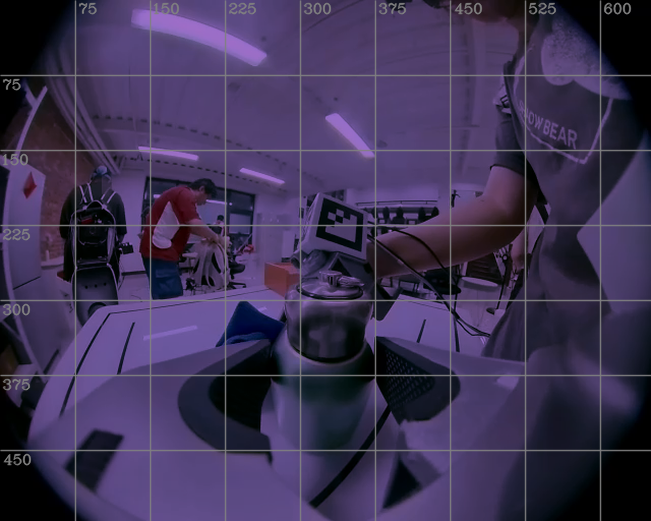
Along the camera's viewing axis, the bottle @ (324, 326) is 6.5 cm out.
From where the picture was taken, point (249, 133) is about 223.2 cm away.
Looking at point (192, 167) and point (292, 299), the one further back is point (192, 167).
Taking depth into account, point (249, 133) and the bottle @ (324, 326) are 356.9 cm apart.
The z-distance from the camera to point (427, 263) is 18.7 cm.
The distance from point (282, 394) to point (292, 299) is 6.0 cm.
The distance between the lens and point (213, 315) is 27.3 cm.
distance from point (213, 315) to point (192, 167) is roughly 526.0 cm
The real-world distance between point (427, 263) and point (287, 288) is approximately 34.6 cm.
